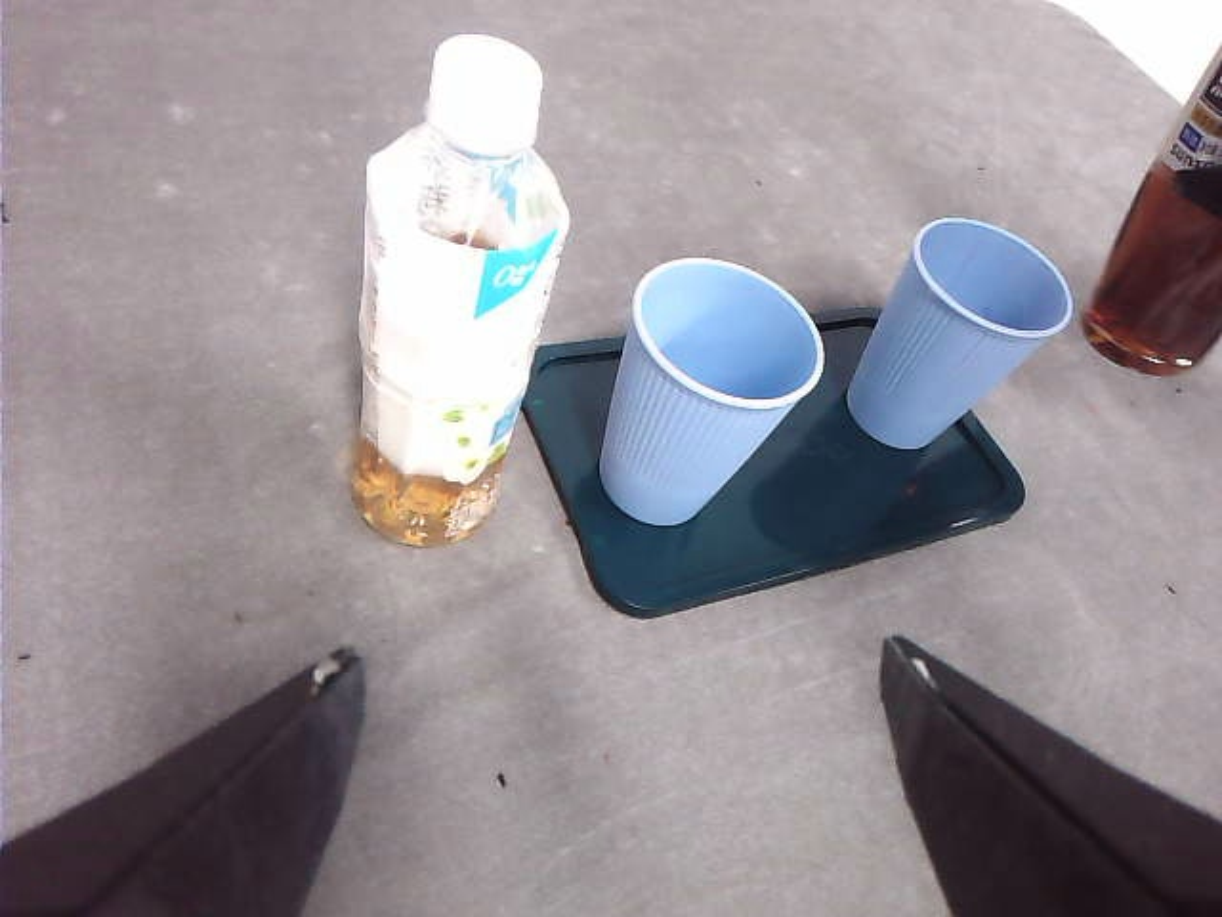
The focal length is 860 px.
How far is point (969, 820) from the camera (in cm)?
9.6
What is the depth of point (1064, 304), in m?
0.426
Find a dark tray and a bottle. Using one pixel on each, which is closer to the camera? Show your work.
Dark tray: pixel (825, 497), depth ~ 45.5 cm
Bottle: pixel (464, 205), depth ~ 25.2 cm
Compare the depths: 25.2 < 45.5
Closer to the camera: bottle
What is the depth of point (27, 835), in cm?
7.7
